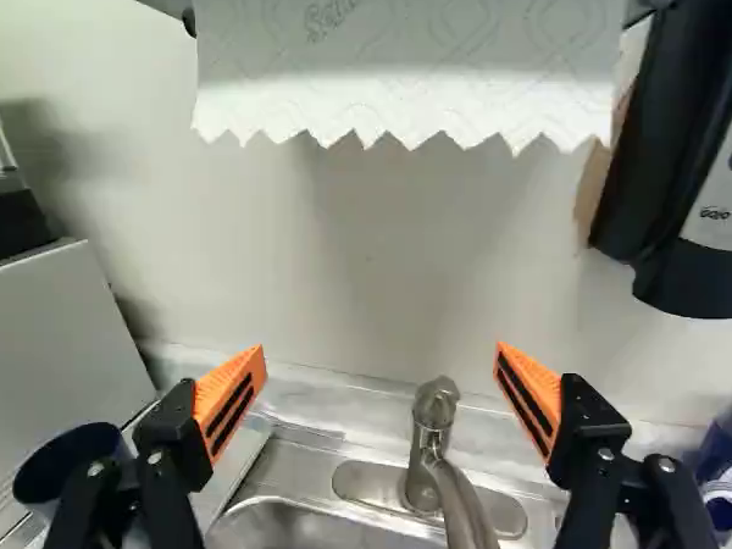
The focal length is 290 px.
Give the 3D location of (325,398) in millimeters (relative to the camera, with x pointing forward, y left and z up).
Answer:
(476, 67, -204)

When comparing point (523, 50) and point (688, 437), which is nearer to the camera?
point (523, 50)

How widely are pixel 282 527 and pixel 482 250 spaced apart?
47.4 centimetres

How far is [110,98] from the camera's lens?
15.46 inches

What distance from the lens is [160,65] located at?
1.175 feet

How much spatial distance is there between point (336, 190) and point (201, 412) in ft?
0.954

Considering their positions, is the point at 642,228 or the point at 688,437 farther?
the point at 688,437

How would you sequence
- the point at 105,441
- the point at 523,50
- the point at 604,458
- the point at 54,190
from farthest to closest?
the point at 54,190, the point at 105,441, the point at 523,50, the point at 604,458

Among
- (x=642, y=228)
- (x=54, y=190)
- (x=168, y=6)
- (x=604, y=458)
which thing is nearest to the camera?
(x=604, y=458)

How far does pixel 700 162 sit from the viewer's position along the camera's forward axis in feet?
0.634

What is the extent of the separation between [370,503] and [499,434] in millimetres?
207

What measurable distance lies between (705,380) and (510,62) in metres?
0.473

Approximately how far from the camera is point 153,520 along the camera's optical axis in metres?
0.082

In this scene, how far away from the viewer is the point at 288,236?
404 millimetres

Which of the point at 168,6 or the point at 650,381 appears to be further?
the point at 650,381

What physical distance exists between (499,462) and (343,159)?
485 millimetres

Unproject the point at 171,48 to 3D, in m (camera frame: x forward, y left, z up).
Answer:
(0.347, 0.224, 0.261)

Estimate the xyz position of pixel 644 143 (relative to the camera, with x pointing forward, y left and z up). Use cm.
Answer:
(23.8, -23.7, 11.2)

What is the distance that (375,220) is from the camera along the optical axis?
36.3 centimetres

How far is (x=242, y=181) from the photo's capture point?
0.390 metres

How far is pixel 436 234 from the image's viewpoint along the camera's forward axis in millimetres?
350

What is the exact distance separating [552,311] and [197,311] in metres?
0.544

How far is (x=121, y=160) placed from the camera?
427 mm
